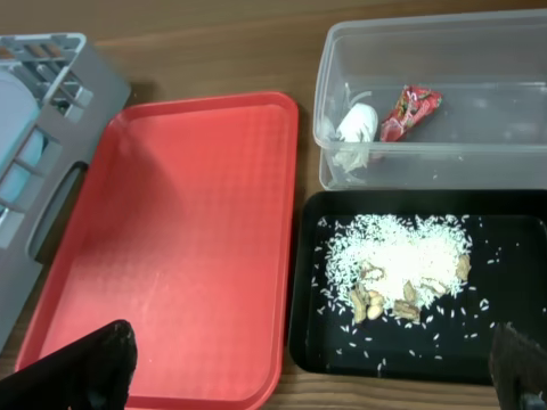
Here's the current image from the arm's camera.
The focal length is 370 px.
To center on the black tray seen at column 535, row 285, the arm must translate right.
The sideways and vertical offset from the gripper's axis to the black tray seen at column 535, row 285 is 219 mm right and 153 mm down.
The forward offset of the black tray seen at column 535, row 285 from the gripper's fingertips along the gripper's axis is 227 mm.
